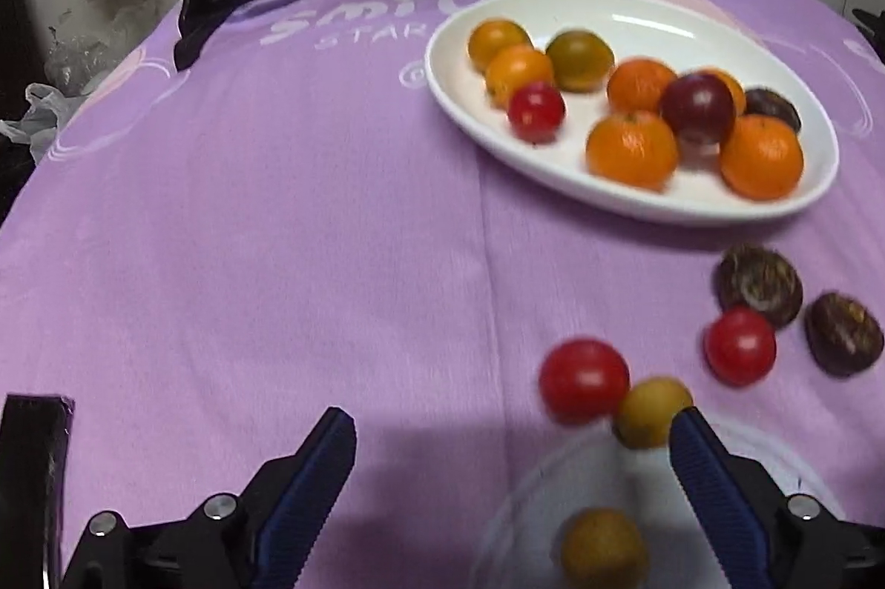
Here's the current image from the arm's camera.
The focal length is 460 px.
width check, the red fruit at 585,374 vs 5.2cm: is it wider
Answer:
no
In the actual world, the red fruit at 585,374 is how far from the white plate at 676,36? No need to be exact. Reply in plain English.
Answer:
30cm
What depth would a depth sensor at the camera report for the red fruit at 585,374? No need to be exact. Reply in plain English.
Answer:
The red fruit at 585,374 sits about 14cm away.
